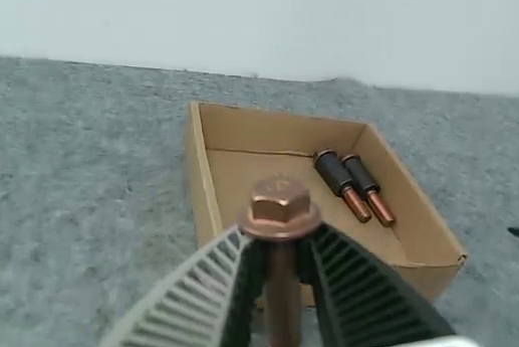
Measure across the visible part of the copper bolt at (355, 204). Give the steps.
Actual size ≈ 3.4 cm
Edge pixels: (344, 189), (368, 220)
Apparent size = √((368 − 344)² + (220 − 189)²) = 39 px
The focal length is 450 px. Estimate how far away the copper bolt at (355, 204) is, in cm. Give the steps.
Distance from the camera = focal length × actual size / apparent size = 450 × 3.4 / 39 = 39.2 cm
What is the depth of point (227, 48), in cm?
55.5
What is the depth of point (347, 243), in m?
0.114
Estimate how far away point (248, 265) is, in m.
0.112
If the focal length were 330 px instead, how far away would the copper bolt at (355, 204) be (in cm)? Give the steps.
Distance from the camera = focal length × actual size / apparent size = 330 × 3.4 / 39 = 28.8 cm
